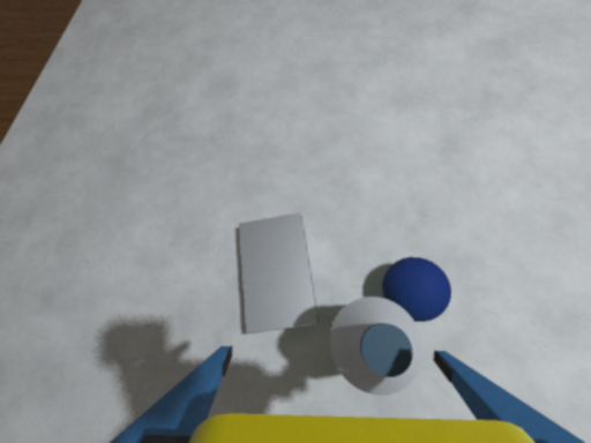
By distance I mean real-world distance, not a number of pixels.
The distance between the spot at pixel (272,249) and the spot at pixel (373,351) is 18.8 cm.
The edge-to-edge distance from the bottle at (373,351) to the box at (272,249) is 1.4 cm.
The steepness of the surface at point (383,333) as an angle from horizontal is 0 degrees.
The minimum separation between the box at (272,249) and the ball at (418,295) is 7.4 cm.
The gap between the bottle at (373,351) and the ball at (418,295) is 0.6 cm.
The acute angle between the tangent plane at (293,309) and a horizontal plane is 0 degrees.
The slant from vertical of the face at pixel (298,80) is 90 degrees.
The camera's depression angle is 69 degrees.
